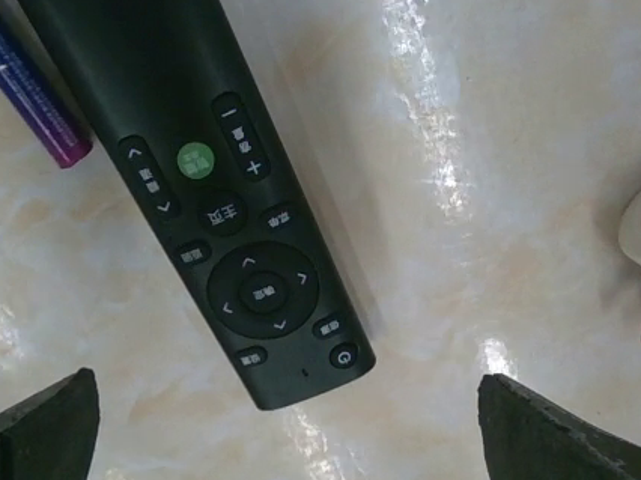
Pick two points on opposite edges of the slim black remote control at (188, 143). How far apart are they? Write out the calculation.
Physical size: about 3.8 cm
Endpoints: (126, 179), (261, 101)
Size in the image = sqrt((261 - 126)^2 + (179 - 101)^2) = 156 px
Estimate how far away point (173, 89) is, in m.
0.15
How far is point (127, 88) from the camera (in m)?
0.15
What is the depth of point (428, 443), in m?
0.23
